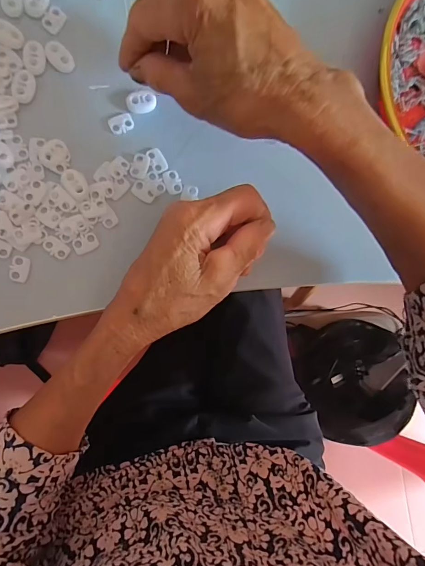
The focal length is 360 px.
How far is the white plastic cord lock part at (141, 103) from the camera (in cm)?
27.1
